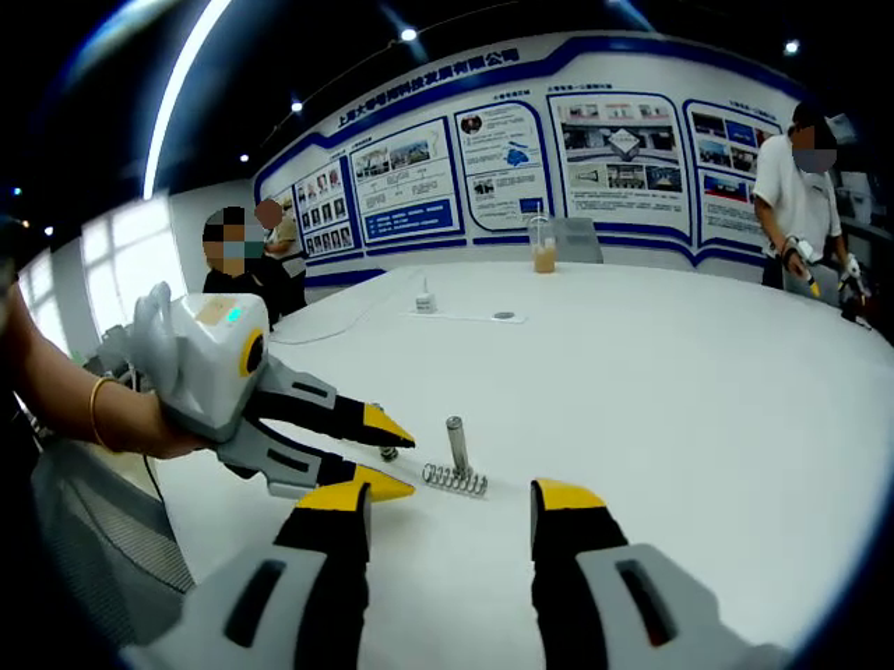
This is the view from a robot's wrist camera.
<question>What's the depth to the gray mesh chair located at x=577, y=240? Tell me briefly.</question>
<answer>From the lens, the gray mesh chair located at x=577, y=240 is about 1596 mm away.</answer>
